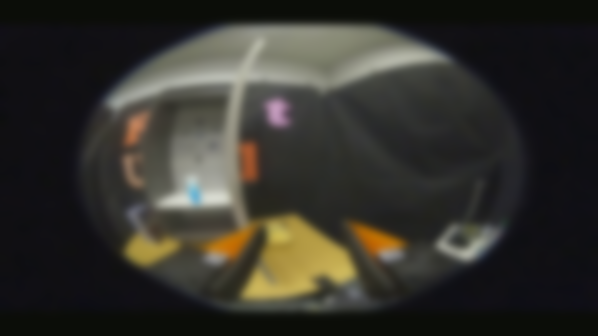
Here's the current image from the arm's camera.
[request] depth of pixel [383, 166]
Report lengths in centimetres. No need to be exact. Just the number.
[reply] 93
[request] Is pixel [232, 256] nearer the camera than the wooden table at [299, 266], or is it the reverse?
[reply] pixel [232, 256]
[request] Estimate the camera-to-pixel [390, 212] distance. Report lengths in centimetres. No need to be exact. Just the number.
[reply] 88
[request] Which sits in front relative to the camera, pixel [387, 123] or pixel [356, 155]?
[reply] pixel [387, 123]
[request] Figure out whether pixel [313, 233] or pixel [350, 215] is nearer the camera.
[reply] pixel [313, 233]
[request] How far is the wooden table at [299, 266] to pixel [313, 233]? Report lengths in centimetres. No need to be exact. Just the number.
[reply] 32
